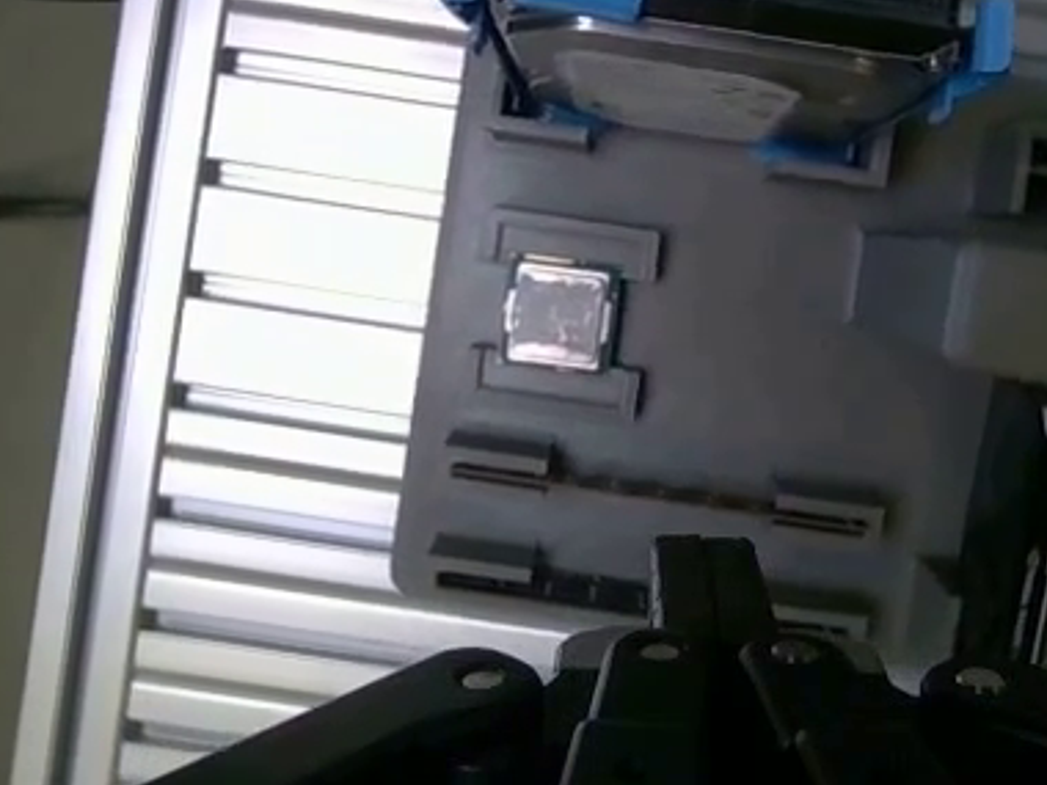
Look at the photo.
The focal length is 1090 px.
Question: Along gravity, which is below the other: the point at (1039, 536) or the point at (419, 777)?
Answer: The point at (1039, 536) is lower.

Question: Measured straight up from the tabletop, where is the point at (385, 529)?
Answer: It's 0 mm up.

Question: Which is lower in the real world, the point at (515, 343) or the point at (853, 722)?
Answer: The point at (515, 343) is lower.

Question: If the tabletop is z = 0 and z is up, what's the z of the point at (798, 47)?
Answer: Its height is 151 mm.

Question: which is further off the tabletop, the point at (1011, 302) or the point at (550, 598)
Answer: The point at (1011, 302) is higher.

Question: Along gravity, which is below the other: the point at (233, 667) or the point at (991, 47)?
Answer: The point at (233, 667) is lower.

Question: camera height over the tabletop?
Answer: The camera is at 378 mm.

